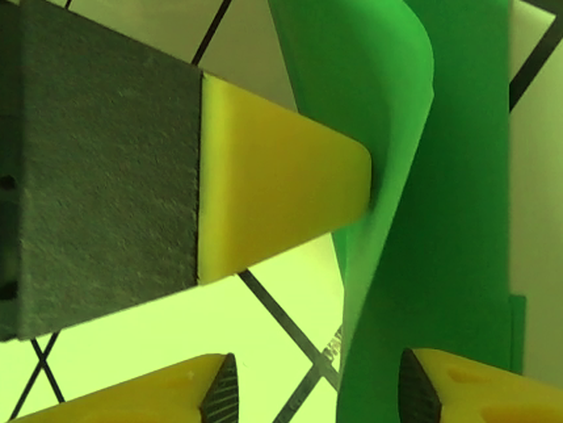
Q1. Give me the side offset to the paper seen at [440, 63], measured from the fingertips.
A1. right by 2.9cm

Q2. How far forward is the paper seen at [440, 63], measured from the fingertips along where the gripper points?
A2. 5.5cm

